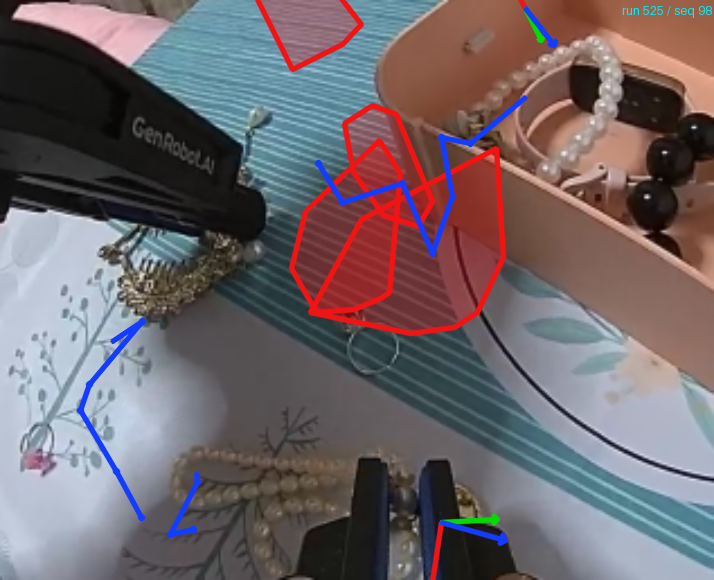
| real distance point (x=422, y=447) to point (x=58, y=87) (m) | 0.130 |
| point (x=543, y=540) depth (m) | 0.135 |
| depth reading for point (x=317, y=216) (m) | 0.213 |
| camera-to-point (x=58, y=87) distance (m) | 0.084 |
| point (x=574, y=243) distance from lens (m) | 0.143 |
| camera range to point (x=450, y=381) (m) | 0.166 |
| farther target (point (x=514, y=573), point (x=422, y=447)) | point (x=422, y=447) |
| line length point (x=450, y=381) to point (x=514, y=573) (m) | 0.087 |
